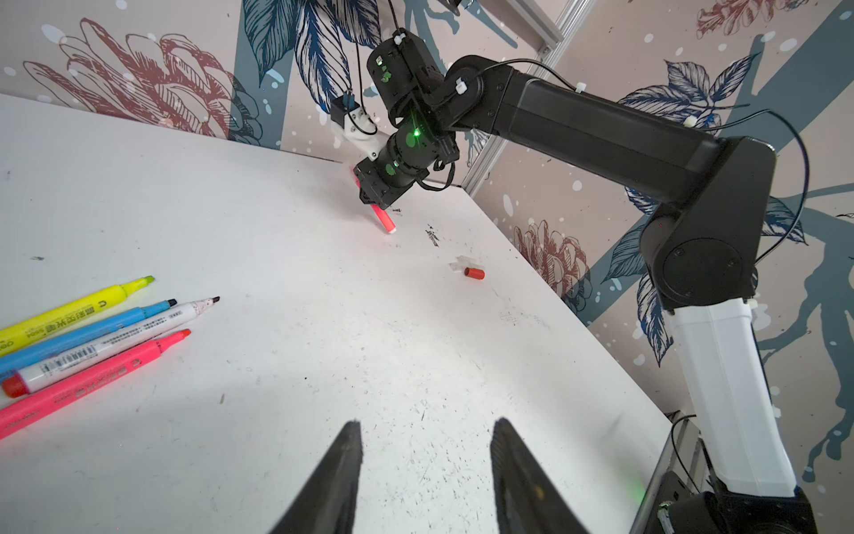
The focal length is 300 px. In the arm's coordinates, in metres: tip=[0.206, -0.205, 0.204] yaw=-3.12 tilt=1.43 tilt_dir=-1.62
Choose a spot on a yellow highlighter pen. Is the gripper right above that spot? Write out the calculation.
Yellow highlighter pen: at (78, 309)
Where the gripper would land: below the image
Error right in the image ≈ -0.205 m
Error up in the image ≈ 0.123 m
Image right, in the arm's axes = (cos(yaw), sin(yaw)) = (cos(-3.12), sin(-3.12)) = (-1.000, -0.022)
Image up, in the arm's axes = (-sin(yaw), cos(yaw)) = (0.022, -1.000)
Move = error right × image right + error up × image up = -0.205 × (-1.000, -0.022) + 0.123 × (0.022, -1.000) = (0.208, -0.118) m
Target = tip + move = (0.206, -0.205) + (0.208, -0.118) = (0.414, -0.323) m
Distance to move = √(0.208² + (-0.118)²) = 0.239 m
Lined up (within 0.02 m)? 0.239 ≥ 0.02, so no
